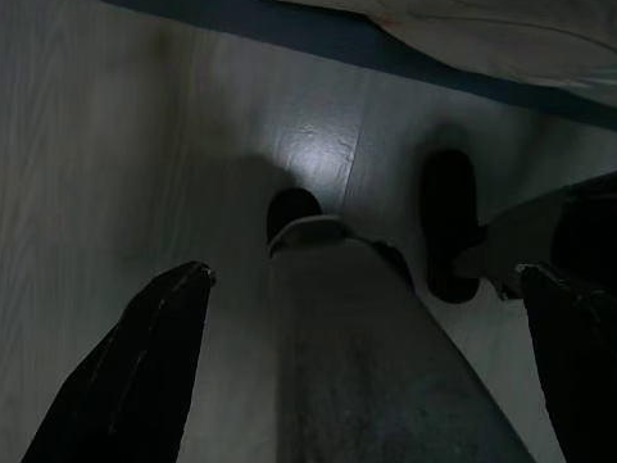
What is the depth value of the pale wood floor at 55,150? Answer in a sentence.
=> The estimated depth of the pale wood floor at 55,150 from the camera is 22.9 inches.
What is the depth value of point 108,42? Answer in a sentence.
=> The estimated depth of point 108,42 from the camera is 22.3 inches.
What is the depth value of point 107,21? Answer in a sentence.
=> The estimated depth of point 107,21 from the camera is 22.2 inches.
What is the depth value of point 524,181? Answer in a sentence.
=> The estimated depth of point 524,181 from the camera is 24.4 inches.
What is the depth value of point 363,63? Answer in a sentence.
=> The estimated depth of point 363,63 from the camera is 22.0 inches.
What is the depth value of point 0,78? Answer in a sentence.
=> The estimated depth of point 0,78 from the camera is 22.2 inches.
